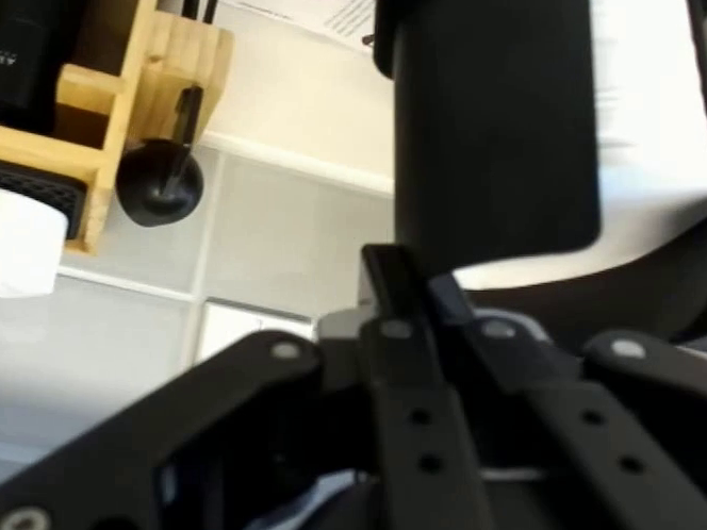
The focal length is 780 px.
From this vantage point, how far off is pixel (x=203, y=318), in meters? 0.463 meters
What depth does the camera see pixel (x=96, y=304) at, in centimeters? 44.1 centimeters
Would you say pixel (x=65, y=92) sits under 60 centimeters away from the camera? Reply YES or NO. YES
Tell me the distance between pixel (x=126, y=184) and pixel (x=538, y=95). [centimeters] 30.0 centimeters
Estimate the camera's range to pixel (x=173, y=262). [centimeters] 46.5 centimeters
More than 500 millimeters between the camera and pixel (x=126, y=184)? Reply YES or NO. NO
